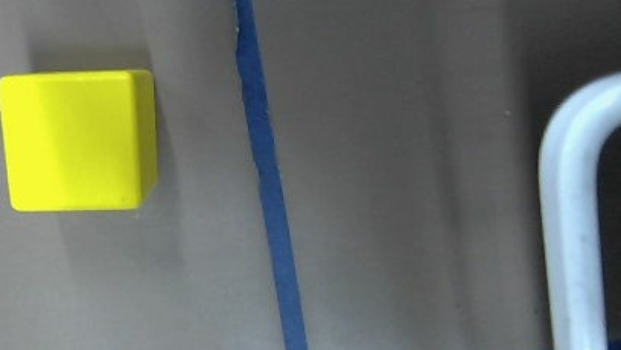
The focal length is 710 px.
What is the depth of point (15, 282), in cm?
32.7
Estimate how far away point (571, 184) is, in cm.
15.0
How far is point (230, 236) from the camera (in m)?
0.317
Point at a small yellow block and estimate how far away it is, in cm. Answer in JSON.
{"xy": [78, 130], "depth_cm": 25.6}
